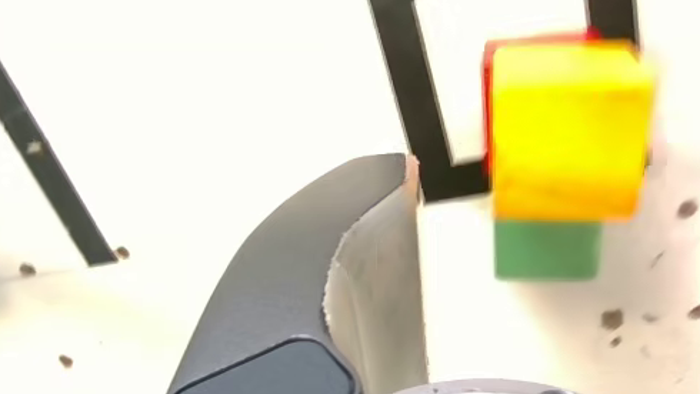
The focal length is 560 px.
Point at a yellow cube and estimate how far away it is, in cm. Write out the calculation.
Pixel: (573, 104)
Opposite edges: (492, 131), (649, 131)
Size in the image = 649 - 492 = 157 px
Physical size ~ 4.1 cm
Depth = focal length * physical size / size in the image = 560 * 4.1 / 157 = 14.6 cm
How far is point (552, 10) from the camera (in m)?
0.208
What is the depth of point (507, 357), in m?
0.290
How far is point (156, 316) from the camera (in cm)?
31.2
